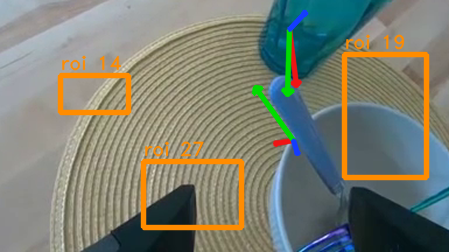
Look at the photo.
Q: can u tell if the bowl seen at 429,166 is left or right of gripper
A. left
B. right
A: B
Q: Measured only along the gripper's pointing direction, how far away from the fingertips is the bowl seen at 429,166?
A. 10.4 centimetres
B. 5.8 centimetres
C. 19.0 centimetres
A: C
